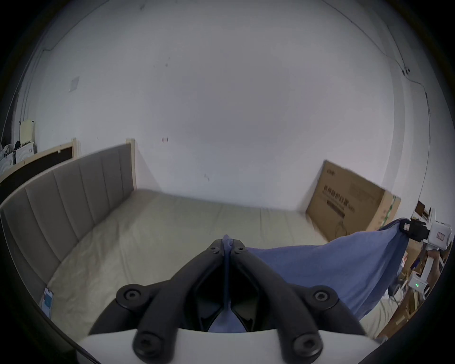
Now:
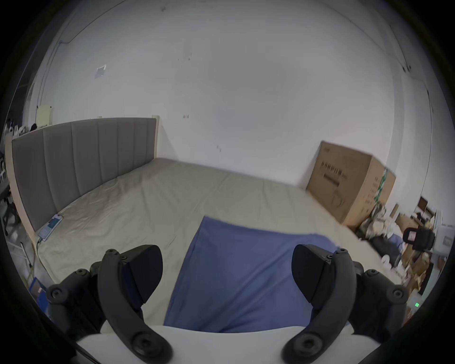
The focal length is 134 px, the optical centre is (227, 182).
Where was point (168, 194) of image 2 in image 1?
[150, 259]
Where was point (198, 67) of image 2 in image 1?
[177, 76]
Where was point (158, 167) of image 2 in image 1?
[137, 207]
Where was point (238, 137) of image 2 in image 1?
[230, 163]
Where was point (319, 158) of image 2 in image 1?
[322, 180]
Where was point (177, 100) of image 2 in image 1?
[154, 119]
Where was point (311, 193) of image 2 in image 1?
[311, 219]
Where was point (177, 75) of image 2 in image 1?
[152, 87]
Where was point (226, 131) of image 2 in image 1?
[214, 156]
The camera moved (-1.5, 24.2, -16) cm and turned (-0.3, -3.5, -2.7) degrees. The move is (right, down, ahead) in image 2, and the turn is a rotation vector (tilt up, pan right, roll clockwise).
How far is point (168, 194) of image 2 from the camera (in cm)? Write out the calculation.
Same point in image 1: (150, 259)
Lens distortion: too large to triangulate
Depth by eye ≈ 61.5 cm
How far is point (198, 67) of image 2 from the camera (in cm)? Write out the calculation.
Same point in image 1: (177, 76)
Lens distortion: too large to triangulate
Depth by eye ≈ 85.0 cm
